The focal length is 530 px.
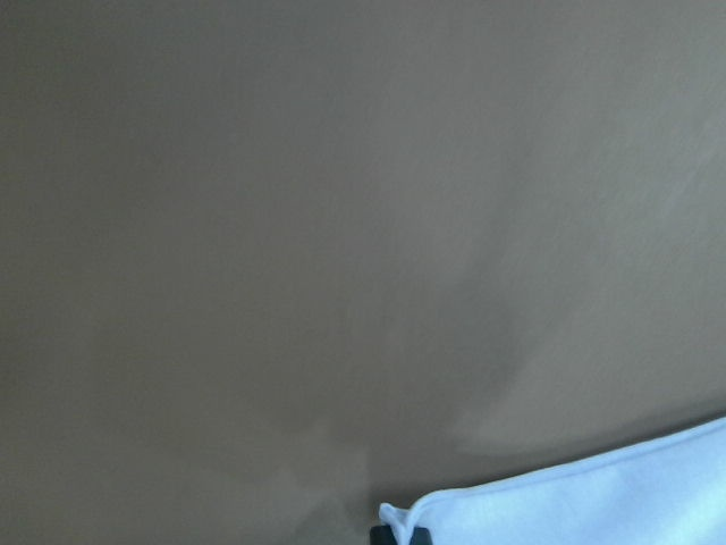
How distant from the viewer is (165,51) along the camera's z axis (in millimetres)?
164

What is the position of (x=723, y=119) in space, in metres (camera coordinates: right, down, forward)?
(0.122, -0.053, 0.178)

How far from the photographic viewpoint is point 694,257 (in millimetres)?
178

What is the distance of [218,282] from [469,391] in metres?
0.087

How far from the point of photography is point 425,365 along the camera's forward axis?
0.556 feet

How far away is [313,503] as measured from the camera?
0.166 metres

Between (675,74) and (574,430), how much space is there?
0.124m

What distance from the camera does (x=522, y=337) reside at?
0.566 ft

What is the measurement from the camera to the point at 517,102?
17.3cm

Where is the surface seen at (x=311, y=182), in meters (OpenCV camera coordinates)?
(-0.017, -0.030, 0.167)

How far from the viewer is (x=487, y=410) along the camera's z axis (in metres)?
0.171

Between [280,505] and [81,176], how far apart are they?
0.119m

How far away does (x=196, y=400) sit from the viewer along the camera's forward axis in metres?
0.163

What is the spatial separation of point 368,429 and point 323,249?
5.9 cm

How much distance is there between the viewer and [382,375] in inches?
6.63

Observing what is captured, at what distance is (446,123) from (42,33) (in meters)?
0.128

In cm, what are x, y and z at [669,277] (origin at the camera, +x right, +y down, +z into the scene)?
(10.3, 0.1, 17.7)
